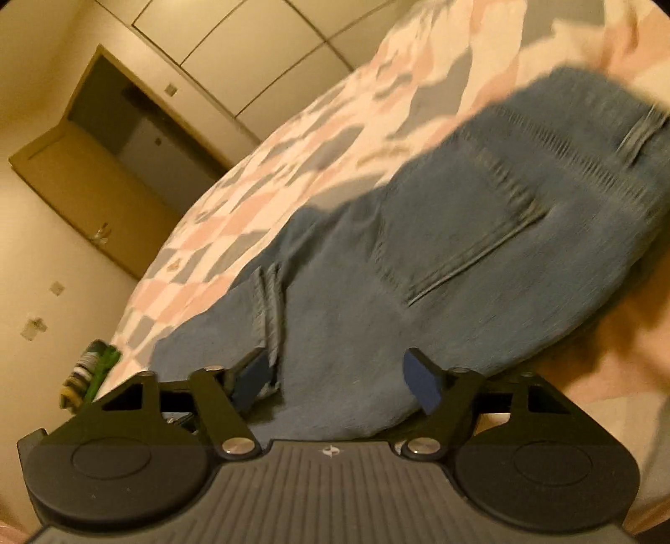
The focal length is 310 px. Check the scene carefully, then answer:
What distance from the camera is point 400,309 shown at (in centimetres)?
18.4

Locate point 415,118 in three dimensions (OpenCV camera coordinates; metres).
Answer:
(0.118, -0.249, 0.407)

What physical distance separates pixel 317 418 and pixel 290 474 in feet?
0.529

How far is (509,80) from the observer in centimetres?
23.7

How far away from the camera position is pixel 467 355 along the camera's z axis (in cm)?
12.8

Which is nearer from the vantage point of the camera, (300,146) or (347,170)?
(347,170)

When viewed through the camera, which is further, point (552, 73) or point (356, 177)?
point (356, 177)

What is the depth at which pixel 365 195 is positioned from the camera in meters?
0.283

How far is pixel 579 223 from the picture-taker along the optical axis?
0.366ft

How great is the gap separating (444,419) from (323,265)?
0.749ft

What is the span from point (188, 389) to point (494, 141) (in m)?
0.214

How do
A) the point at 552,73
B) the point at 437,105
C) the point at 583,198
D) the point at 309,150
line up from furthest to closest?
the point at 309,150
the point at 437,105
the point at 552,73
the point at 583,198

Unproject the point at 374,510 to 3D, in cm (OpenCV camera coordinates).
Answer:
(0.6, 3.6, 4.1)

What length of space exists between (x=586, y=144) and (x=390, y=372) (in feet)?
0.574

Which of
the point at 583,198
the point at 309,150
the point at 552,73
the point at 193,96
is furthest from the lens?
the point at 193,96

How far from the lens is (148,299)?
915 millimetres

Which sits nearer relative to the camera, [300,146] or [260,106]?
[300,146]

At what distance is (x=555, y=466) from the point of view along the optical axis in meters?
0.043

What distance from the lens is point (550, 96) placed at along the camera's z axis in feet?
0.475

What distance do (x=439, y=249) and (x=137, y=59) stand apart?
8.364 feet

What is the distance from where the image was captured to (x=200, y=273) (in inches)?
26.67

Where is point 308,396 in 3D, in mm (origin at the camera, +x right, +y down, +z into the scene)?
(-19, 79, 219)

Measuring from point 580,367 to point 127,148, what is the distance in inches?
144.91
